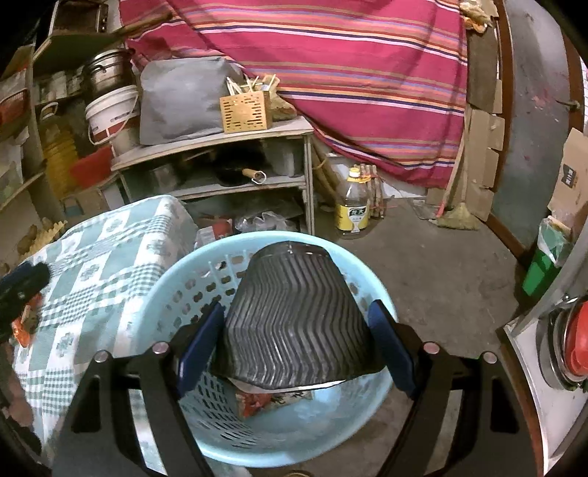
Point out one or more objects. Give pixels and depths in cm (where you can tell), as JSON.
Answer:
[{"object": "wrapper", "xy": [274, 400]}, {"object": "black ribbed cup", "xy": [294, 323], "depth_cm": 9.5}, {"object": "blue basket", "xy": [176, 294], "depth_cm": 23.0}]

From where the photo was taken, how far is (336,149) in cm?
106.8

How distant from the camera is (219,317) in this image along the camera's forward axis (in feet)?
0.33

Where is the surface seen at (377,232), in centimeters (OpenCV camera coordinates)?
(42.4, -4.1, 110.8)

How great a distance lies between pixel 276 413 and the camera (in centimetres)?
26.7

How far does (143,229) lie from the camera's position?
349 mm

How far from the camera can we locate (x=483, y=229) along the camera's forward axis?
3.515 ft

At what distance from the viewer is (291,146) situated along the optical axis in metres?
0.72

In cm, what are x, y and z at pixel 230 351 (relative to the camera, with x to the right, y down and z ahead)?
(-2.9, 5.0, 9.0)

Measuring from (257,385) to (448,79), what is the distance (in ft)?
4.72

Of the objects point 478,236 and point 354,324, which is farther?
point 478,236

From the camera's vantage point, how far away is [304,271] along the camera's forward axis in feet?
0.38

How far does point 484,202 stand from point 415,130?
0.67 meters

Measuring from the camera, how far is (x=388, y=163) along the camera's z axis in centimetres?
110.5

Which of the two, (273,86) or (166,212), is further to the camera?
(273,86)

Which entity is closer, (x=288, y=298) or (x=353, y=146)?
(x=288, y=298)

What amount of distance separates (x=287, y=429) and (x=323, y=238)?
0.90 meters

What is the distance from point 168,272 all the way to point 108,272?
16.0cm
